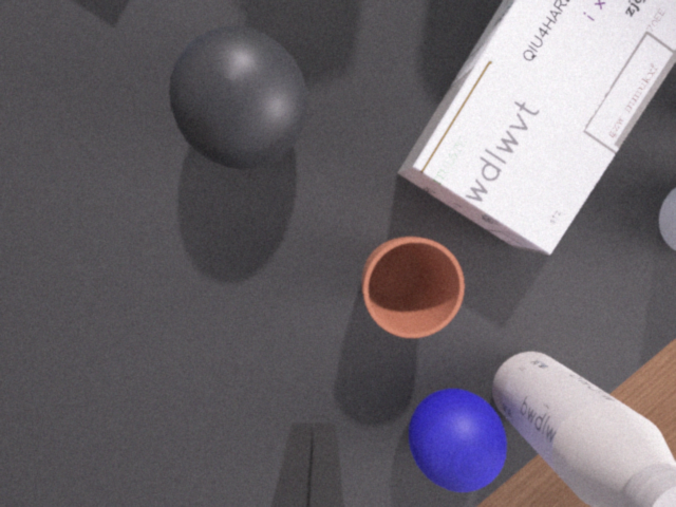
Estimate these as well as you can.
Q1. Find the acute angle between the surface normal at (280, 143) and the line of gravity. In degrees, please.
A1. 67

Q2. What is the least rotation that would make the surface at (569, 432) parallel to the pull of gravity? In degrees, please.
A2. 0

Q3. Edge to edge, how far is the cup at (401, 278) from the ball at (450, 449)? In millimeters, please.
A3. 52

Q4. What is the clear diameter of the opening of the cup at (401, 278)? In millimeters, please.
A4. 47

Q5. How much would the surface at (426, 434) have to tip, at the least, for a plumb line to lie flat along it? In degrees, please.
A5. 28

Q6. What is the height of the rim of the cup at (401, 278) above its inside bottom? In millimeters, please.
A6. 51

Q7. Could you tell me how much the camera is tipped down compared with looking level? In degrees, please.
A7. 83

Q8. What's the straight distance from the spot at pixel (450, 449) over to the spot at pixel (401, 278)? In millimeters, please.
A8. 99

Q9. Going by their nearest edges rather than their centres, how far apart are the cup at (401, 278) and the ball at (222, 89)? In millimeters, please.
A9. 70

